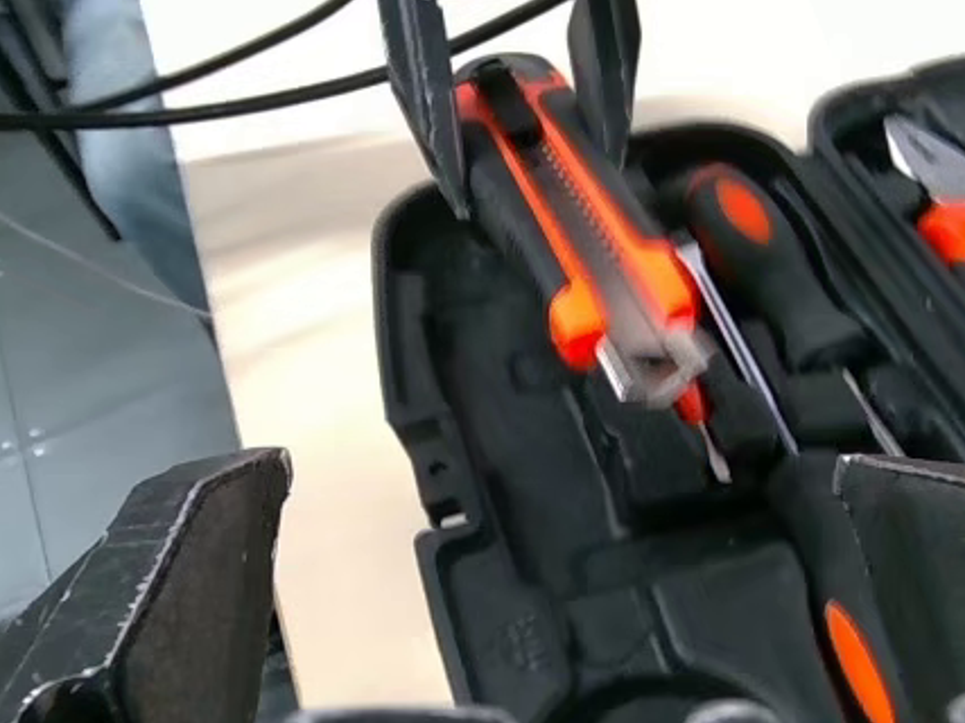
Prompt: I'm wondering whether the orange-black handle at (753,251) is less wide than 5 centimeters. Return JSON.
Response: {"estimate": true}

